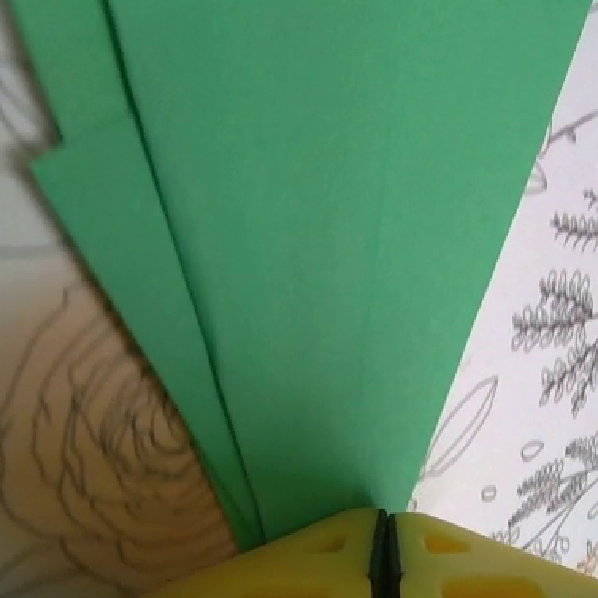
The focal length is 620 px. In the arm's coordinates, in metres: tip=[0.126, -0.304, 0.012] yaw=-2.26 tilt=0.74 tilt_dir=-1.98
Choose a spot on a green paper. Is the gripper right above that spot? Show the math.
Green paper: at (345, 91)
Going straight down, the gripper lands at: (376, 533)
Offset right in the picture ≈ -0.006 m
Offset up in the picture ≈ 0.064 m
Picture right, in the arm's axes = (cos(yaw), sin(yaw)) = (cos(-2.26), sin(-2.26)) = (-0.636, -0.772)
Picture up, in the arm's axes = (-sin(yaw), cos(yaw)) = (0.772, -0.636)
Move = offset right × picture right + offset up × picture up = -0.006 × (-0.636, -0.772) + 0.064 × (0.772, -0.636) = (0.053, -0.036) m
New position = tip + move = (0.126, -0.304) + (0.053, -0.036) = (0.179, -0.340) m
Length of the move = √(0.053² + (-0.036)²) = 0.064 m
Lined up (within 0.02 m)? 0.064 ≥ 0.02, so no
